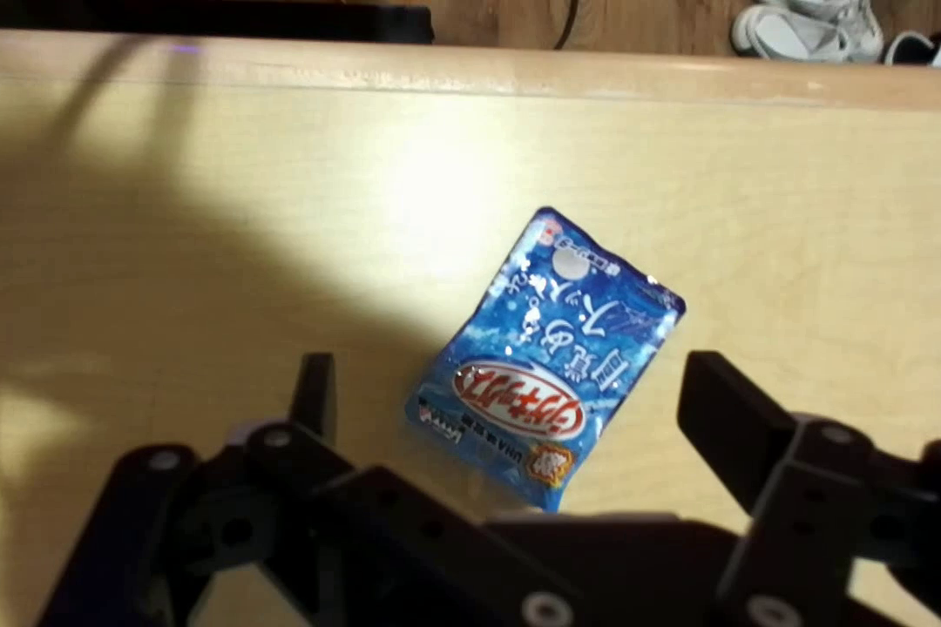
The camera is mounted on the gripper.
What's the as-the-crow-flies distance from the desk at (816, 244) to the blue packet at (546, 366) (centimetres)?
Answer: 14.9 centimetres
Can you tell whether the blue packet at (546, 366) is broader than 5 centimetres? Yes or no?
Answer: yes
Along the viewing direction, how far away is the desk at (816, 244) (centimetres)?
Answer: 31.6 centimetres
